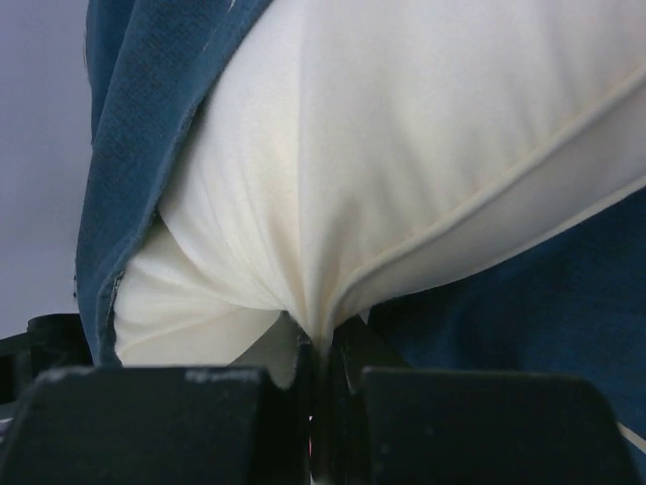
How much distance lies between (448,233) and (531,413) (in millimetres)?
79

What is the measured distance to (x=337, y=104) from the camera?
0.343 ft

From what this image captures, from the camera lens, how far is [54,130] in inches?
22.84

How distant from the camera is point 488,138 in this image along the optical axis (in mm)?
100

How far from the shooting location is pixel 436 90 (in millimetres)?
101

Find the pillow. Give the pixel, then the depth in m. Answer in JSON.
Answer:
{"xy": [404, 153], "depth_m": 0.104}

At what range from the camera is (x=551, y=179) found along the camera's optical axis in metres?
0.104

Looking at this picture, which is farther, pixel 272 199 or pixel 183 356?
pixel 183 356

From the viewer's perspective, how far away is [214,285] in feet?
0.444

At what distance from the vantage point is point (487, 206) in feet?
0.341

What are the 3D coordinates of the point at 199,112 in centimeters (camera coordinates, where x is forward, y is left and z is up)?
(12.7, 4.1, 4.3)

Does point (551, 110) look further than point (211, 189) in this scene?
No

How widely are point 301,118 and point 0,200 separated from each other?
2.099 ft

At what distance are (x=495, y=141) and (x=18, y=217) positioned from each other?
0.685 m

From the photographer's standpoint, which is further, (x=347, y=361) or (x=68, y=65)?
(x=68, y=65)

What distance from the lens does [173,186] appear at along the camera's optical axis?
0.142 meters

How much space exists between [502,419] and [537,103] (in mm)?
90

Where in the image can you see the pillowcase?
(126, 172)

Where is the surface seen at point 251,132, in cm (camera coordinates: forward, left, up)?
(11.4, 2.2, 3.3)
